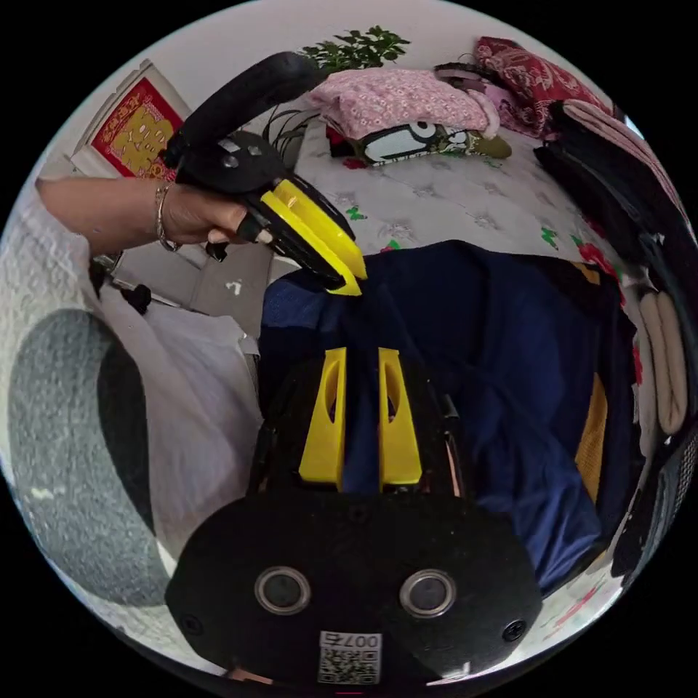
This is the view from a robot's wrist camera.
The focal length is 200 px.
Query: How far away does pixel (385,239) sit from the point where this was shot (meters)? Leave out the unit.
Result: 0.242
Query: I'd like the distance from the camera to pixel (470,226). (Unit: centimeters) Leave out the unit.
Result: 22.4
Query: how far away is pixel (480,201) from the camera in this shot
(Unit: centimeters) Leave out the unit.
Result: 23.4
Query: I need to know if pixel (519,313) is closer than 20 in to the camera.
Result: Yes.
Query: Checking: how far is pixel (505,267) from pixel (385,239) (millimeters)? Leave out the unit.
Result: 155
